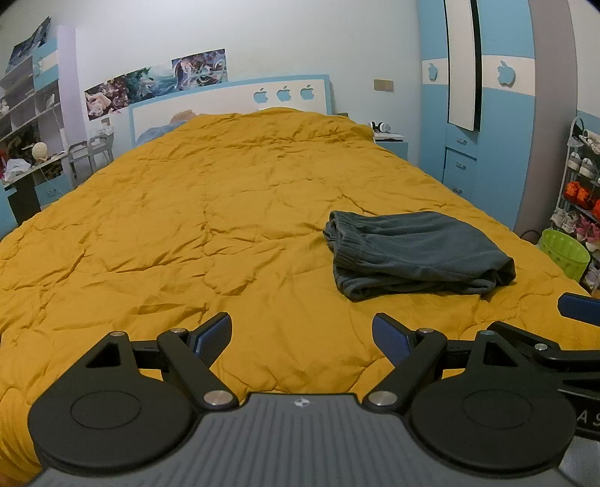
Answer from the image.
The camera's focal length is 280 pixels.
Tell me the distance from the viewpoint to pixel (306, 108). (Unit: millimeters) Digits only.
1917

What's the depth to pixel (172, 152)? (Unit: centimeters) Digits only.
132.2

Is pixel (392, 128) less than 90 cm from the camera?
No

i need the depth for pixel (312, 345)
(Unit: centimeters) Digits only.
26.2

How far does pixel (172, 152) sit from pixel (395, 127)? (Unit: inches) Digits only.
69.7

